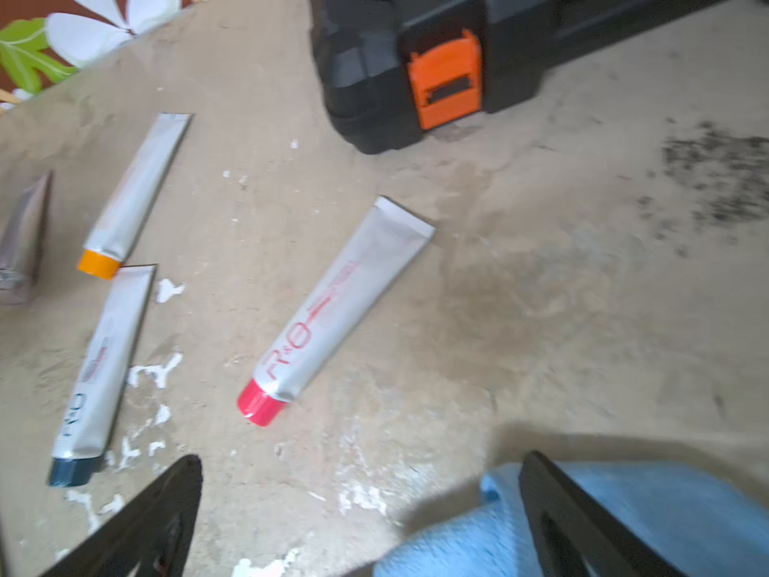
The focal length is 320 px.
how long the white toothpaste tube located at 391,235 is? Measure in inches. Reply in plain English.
I make the white toothpaste tube located at 391,235 about 6.4 inches.

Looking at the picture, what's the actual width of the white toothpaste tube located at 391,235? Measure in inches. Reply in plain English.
I'd put it at 1.4 inches.

